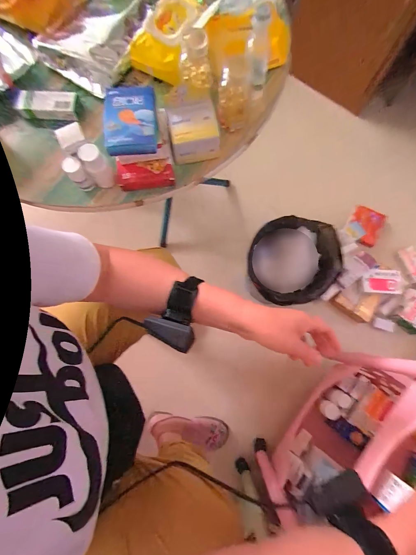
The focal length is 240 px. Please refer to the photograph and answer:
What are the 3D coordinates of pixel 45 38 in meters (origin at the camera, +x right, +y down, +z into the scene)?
(-0.272, -0.398, 0.427)

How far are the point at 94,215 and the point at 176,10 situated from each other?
61.1 centimetres

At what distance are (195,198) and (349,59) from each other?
58.9cm

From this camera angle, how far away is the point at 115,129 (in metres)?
0.345

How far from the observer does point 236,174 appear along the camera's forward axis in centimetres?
122.4

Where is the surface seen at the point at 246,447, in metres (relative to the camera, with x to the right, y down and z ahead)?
(0.114, 0.505, 0.697)

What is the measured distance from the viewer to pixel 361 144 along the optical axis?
1.047m

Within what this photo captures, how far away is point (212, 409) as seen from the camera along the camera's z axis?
30.08 inches

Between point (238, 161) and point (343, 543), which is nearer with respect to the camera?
point (343, 543)

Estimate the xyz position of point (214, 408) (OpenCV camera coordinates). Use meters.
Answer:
(0.023, 0.425, 0.766)

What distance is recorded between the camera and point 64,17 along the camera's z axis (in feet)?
1.418

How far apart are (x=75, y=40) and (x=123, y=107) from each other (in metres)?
0.206

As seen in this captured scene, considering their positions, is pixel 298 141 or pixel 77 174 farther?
pixel 298 141

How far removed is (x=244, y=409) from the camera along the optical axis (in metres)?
0.757

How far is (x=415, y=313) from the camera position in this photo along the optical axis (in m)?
0.741

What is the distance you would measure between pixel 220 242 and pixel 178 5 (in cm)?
54.3

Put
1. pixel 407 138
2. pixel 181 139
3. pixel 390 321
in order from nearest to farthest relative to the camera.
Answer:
pixel 181 139, pixel 390 321, pixel 407 138

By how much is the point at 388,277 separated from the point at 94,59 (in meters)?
0.894

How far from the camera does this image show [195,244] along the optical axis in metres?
0.875

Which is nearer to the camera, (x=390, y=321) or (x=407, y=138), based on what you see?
(x=390, y=321)

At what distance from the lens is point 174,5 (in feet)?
1.359

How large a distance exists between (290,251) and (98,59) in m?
0.544

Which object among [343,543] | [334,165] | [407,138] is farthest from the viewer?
[334,165]
